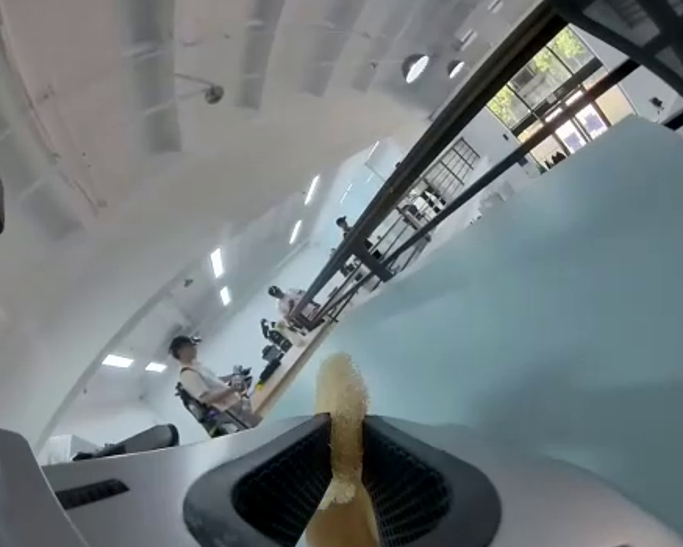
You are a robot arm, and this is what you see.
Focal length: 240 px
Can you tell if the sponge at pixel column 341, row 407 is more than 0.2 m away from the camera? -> Nope
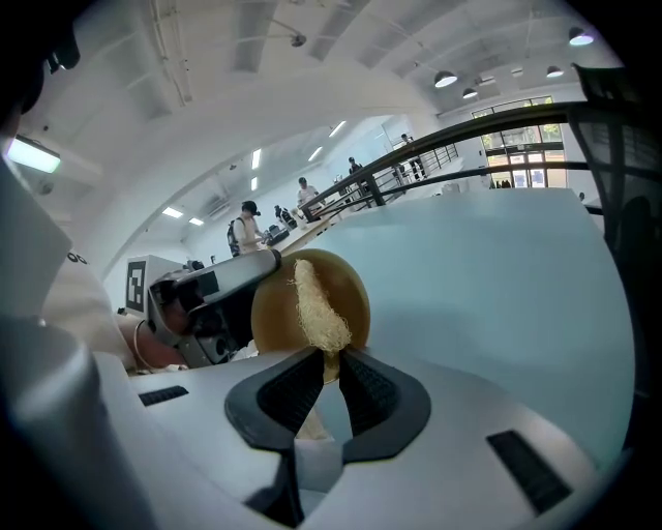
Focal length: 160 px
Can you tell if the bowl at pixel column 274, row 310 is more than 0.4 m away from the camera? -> Nope
